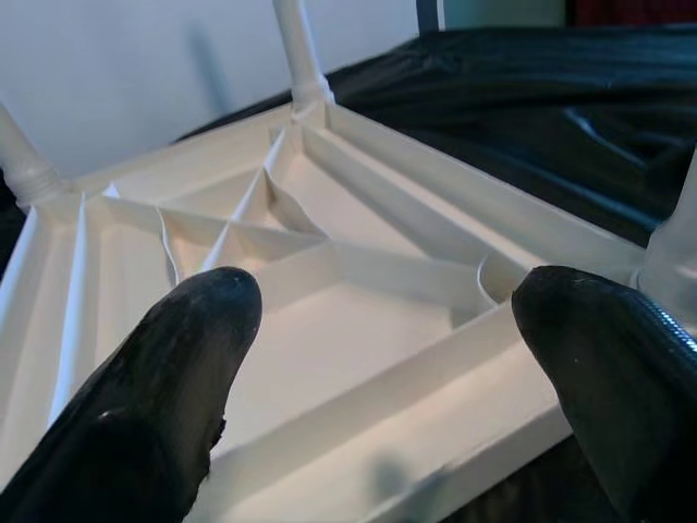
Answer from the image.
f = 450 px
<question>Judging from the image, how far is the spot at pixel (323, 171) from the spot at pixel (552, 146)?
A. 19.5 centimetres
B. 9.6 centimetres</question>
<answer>A. 19.5 centimetres</answer>
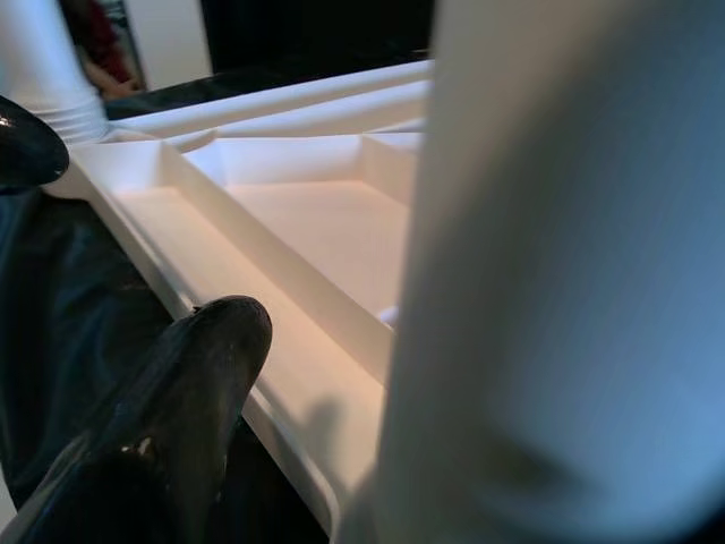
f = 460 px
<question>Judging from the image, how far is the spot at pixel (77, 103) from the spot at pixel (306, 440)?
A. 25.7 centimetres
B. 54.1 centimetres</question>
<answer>A. 25.7 centimetres</answer>
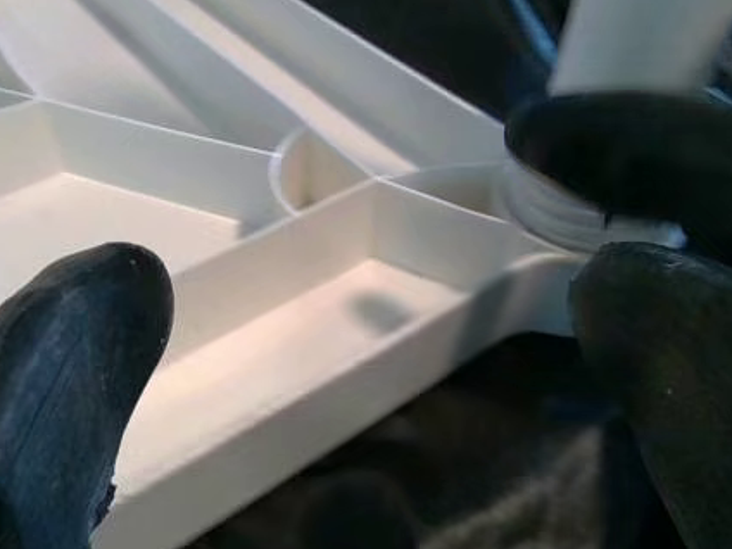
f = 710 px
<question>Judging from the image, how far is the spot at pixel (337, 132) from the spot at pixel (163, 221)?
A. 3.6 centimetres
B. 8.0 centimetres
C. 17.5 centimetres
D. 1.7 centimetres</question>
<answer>B. 8.0 centimetres</answer>
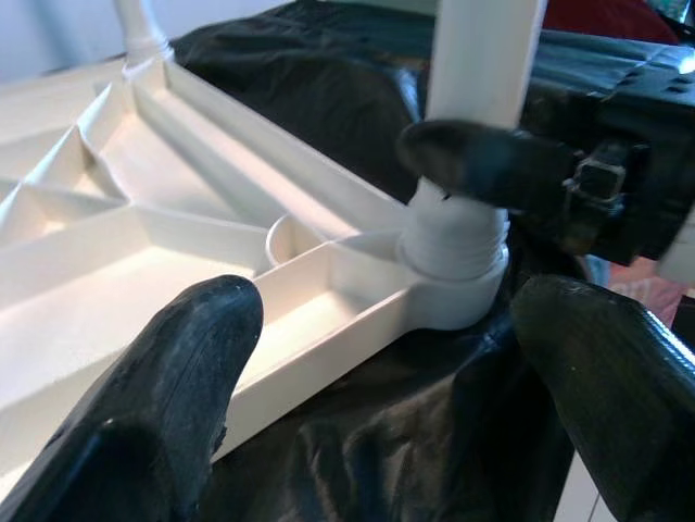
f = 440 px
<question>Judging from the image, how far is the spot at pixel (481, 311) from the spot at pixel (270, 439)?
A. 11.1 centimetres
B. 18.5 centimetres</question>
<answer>A. 11.1 centimetres</answer>
